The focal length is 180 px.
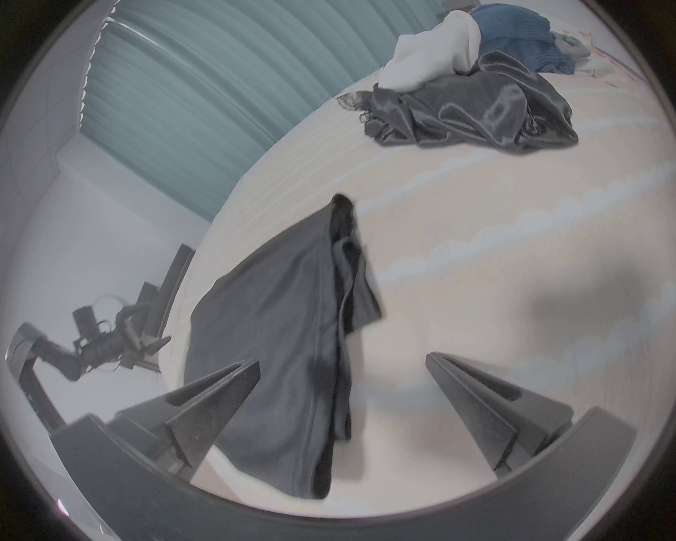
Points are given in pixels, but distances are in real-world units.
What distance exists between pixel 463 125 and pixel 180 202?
2941 mm

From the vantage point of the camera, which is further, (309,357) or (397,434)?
(309,357)

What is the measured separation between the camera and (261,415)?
0.391 ft

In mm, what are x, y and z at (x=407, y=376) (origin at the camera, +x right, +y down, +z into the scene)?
(37, 55, 84)

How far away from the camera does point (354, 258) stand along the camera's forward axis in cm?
13.4

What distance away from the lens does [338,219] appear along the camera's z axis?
0.504 feet

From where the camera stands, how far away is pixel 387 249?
129mm

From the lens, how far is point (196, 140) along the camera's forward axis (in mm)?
1213

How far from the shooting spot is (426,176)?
134 mm

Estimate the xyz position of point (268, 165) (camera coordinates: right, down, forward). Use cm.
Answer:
(-28.0, -42.9, 65.6)

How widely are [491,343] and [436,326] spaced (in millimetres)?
29

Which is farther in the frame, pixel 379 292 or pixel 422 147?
pixel 422 147

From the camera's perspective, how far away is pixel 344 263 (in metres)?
0.130

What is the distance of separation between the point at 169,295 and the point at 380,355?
100.32 inches

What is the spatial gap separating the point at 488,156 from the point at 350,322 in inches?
6.55

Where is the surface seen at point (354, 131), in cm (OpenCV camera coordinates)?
(3.1, -25.0, 27.7)

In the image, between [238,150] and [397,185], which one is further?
[238,150]

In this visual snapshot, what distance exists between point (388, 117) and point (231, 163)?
1.938 metres

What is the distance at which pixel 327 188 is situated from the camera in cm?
22.7

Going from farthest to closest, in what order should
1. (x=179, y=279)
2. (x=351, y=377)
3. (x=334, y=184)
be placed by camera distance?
(x=179, y=279) → (x=334, y=184) → (x=351, y=377)

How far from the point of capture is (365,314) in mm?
113

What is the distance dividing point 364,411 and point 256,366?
0.066 m

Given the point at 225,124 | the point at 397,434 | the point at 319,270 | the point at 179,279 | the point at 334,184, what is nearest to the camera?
the point at 397,434
